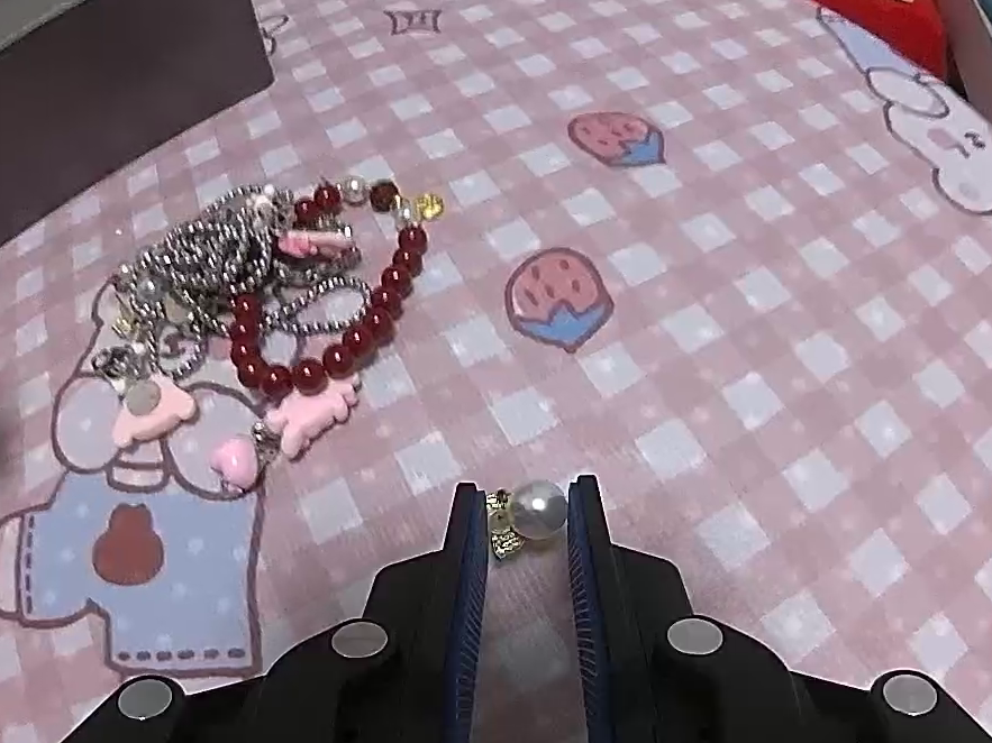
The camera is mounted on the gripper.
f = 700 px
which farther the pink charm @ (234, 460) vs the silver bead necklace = the silver bead necklace
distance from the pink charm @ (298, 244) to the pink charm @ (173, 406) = 2.1 inches
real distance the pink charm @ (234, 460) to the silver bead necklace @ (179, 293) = 2.3 inches
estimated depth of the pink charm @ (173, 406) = 6.2 inches
